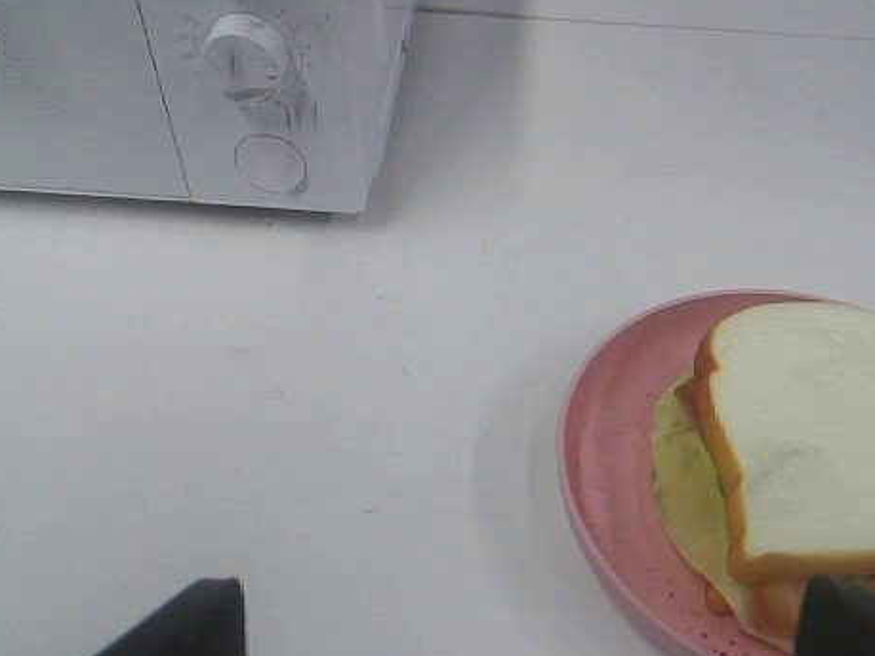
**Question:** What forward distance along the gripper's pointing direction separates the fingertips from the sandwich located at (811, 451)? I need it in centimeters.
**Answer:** 24.9 centimeters

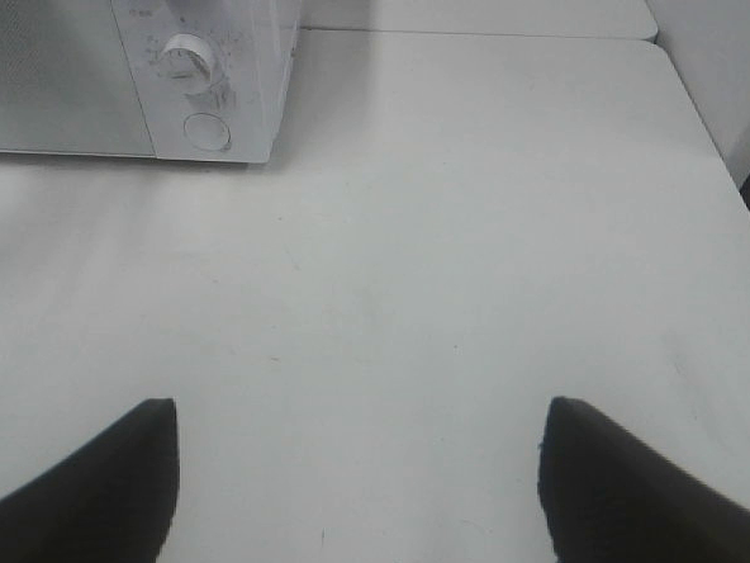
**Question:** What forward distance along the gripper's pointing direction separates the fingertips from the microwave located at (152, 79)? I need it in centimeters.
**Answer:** 38.7 centimeters

